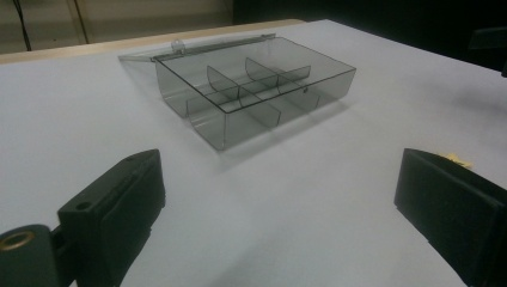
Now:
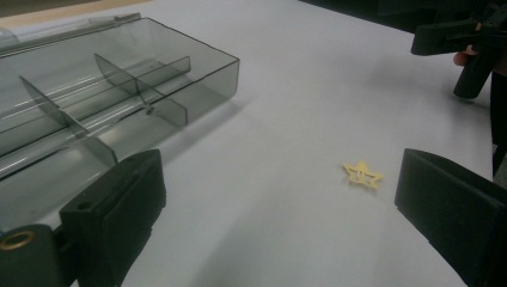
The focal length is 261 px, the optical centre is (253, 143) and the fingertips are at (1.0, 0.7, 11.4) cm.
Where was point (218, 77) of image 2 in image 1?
[333, 81]
